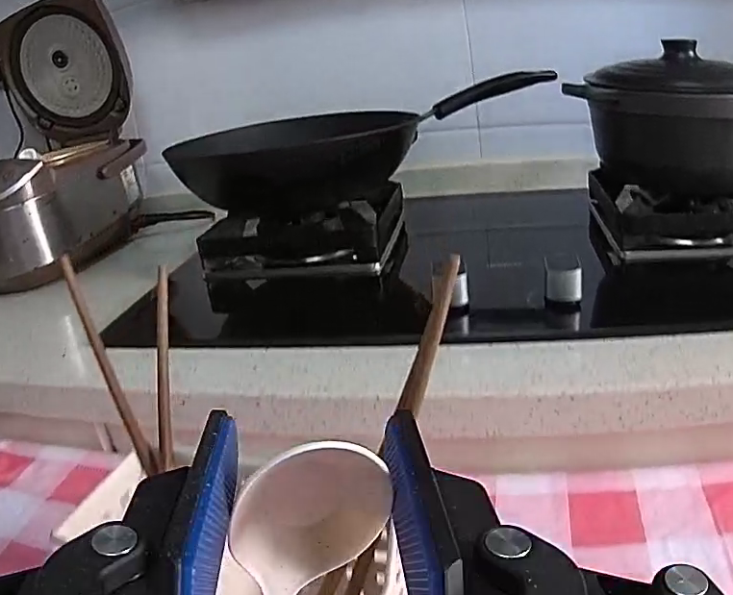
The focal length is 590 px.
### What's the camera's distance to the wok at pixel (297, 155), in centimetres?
56.8 cm

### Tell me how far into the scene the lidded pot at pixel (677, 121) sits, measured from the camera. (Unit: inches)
20.1 in

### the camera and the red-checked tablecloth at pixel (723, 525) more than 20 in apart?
No

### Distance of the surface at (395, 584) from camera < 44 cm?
Yes

